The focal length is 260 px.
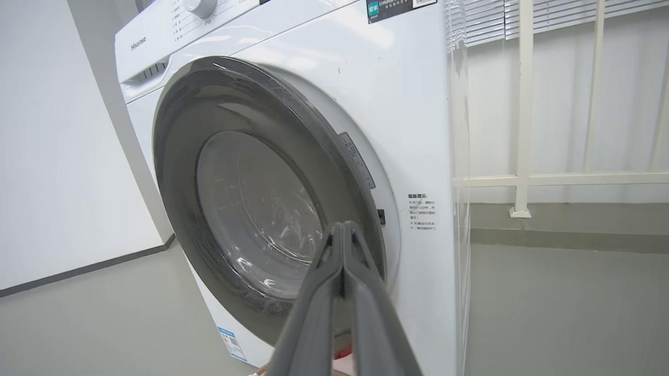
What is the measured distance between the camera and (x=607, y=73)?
2.940 ft

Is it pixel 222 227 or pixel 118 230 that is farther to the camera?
pixel 118 230

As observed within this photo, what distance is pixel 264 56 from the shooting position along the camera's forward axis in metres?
0.34

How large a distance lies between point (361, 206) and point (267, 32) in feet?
0.84

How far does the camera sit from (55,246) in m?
1.57

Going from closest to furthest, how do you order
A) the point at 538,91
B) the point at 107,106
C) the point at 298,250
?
1. the point at 298,250
2. the point at 538,91
3. the point at 107,106

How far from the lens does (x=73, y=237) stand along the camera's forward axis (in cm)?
164.8

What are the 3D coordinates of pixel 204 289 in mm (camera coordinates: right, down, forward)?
(-346, 214, 679)

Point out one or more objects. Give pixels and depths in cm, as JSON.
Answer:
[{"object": "white wall", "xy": [52, 156], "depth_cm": 147.1}, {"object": "white railing", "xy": [522, 104], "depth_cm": 99.9}]

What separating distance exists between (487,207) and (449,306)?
1091mm

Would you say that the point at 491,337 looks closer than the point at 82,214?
Yes

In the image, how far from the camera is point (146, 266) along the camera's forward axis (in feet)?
5.48

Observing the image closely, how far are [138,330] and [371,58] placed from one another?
1314 millimetres

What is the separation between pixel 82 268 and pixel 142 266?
52.6 cm

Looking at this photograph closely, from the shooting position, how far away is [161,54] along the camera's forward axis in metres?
0.41

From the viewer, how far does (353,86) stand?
0.996 feet

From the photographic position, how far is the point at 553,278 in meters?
0.83

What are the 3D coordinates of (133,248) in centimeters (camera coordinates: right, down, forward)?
(-146.2, 28.9, 184.0)
